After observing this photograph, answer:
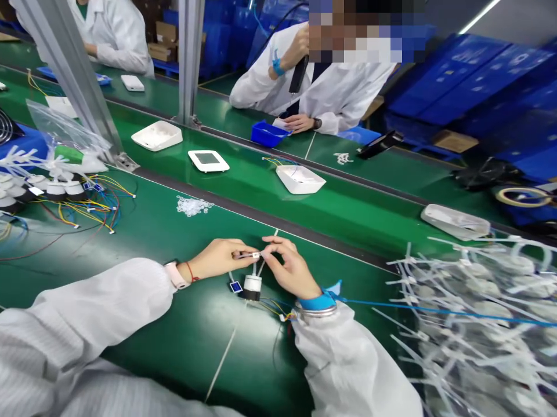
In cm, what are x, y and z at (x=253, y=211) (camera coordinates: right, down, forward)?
(-6.1, 0.8, 43.3)

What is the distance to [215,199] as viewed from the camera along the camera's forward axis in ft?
1.333

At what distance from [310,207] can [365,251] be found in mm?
174

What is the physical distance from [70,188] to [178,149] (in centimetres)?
34.0

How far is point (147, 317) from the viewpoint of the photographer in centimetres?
18.0

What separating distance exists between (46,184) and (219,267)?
0.376 m

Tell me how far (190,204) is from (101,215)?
0.178m

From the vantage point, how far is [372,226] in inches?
22.96

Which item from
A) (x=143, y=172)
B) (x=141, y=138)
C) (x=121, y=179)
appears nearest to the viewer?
(x=121, y=179)

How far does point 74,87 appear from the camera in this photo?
0.187 meters

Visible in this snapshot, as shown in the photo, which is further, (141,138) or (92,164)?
(141,138)

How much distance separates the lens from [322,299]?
302 millimetres

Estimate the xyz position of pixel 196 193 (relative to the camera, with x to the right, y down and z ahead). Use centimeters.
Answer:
(-18.9, -4.9, 39.3)

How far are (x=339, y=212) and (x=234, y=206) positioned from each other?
0.971 ft

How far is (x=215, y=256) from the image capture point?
26.5cm

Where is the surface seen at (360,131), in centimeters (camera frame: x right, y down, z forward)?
(58.6, -79.6, 168.8)

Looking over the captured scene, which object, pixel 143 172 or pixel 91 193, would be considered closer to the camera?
pixel 91 193

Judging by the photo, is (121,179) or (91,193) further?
(121,179)

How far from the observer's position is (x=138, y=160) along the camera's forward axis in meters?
0.406

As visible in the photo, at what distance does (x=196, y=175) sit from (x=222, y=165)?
0.288 feet

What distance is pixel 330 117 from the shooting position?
849mm

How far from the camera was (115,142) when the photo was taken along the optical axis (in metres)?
0.297

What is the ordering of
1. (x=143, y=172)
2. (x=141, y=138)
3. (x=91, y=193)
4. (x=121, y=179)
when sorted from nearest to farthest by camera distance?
(x=91, y=193) < (x=121, y=179) < (x=143, y=172) < (x=141, y=138)
